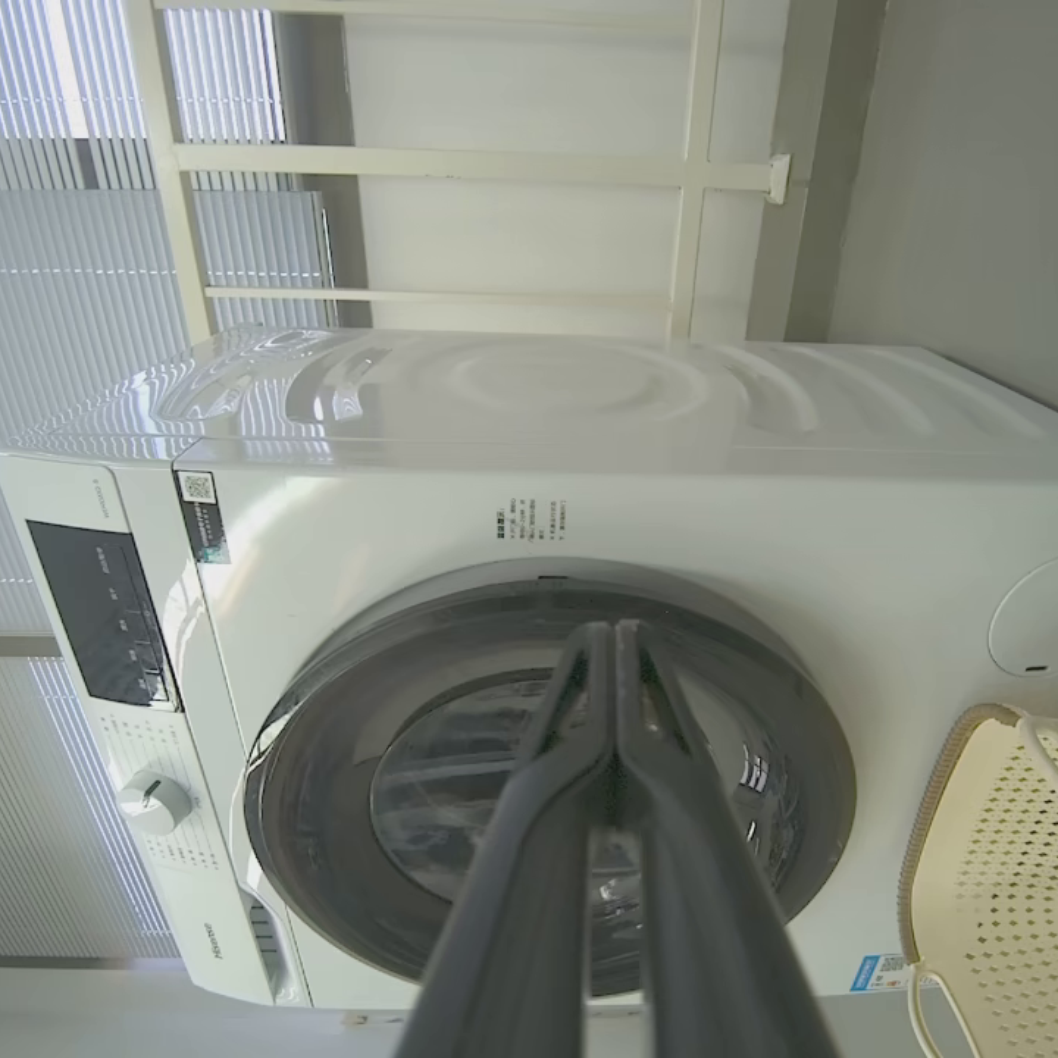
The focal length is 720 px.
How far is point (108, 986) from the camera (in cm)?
179.4
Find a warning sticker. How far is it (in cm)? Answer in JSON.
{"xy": [882, 967], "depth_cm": 69.6}
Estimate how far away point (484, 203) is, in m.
1.057
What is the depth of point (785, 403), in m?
0.543
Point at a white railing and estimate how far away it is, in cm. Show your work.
Pixel: (692, 174)
Edge pixels: (154, 171), (788, 165)
Span in pixels = √((788 - 154)² + (171 - 165)²) = 634 px
Actual span ≈ 83.8 cm
Distance from the camera = focal length × actual span / span in pixels = 720 × 83.8 / 634 = 95.2 cm
